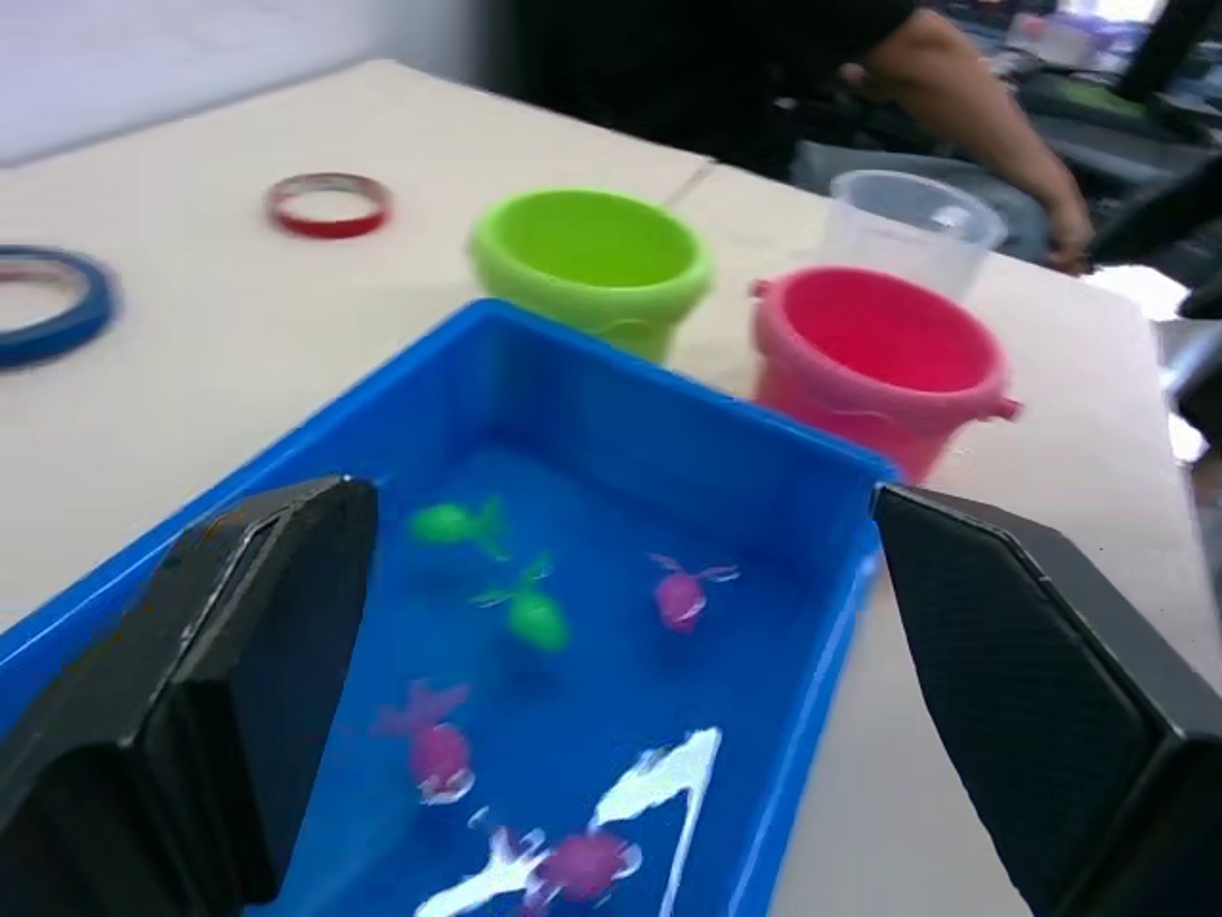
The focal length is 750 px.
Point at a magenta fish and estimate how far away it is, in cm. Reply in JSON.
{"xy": [440, 759], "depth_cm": 23.9}
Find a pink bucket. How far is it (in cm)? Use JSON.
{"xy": [884, 333], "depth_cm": 37.0}
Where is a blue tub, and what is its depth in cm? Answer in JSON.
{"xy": [652, 734], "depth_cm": 25.5}
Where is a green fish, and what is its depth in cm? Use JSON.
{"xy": [537, 619], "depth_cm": 27.4}
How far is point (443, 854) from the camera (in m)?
0.22
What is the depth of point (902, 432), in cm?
30.2
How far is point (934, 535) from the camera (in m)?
0.09
